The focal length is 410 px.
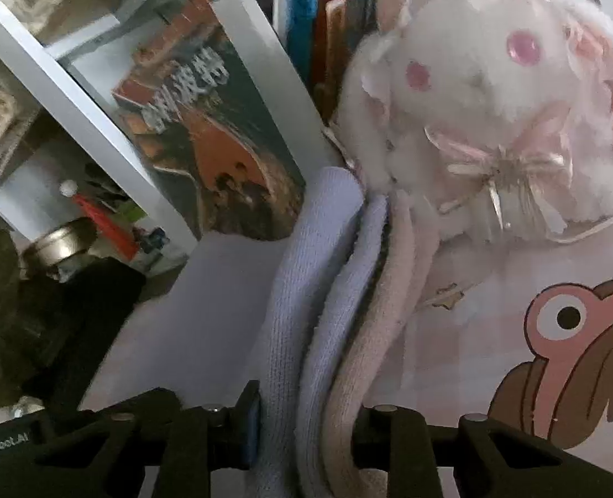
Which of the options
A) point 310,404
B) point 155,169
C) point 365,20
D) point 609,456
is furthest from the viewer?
point 155,169

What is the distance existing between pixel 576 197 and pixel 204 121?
0.262m

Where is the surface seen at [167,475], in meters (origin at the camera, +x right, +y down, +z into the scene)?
(-0.024, 0.039, 0.061)

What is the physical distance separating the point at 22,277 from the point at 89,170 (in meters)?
0.215

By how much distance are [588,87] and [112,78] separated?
443mm

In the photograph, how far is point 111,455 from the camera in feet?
0.211

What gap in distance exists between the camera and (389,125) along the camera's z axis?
0.796 ft

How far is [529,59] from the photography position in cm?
17.0

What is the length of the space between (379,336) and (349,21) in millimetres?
298

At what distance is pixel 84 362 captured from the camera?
18.58 inches

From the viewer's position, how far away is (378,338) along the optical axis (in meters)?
0.105

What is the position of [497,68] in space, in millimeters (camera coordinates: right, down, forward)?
(95, -93, 178)

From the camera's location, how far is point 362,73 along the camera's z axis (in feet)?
0.742

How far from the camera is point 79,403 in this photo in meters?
0.439

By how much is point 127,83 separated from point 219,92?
0.114m

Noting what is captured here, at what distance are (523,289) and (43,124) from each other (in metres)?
0.737

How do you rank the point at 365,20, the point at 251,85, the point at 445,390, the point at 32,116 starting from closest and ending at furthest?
the point at 445,390 < the point at 251,85 < the point at 365,20 < the point at 32,116

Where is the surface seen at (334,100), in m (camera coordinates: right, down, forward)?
(0.025, -0.129, 0.341)

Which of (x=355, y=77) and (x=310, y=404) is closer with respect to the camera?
(x=310, y=404)

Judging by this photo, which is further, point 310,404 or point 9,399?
point 9,399

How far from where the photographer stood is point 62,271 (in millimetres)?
602

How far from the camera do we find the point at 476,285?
238 mm

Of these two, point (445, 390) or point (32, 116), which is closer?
point (445, 390)
